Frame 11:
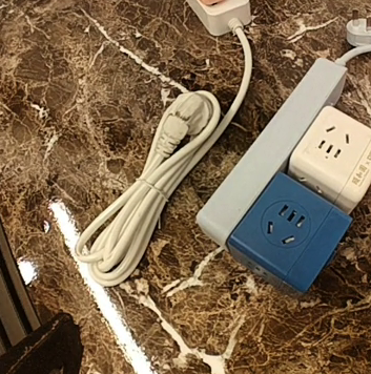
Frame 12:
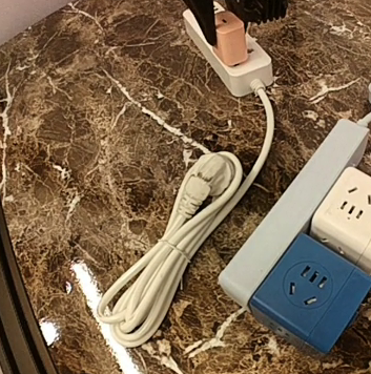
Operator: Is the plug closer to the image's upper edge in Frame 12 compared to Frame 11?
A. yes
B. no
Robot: B
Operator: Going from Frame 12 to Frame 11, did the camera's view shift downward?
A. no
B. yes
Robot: B
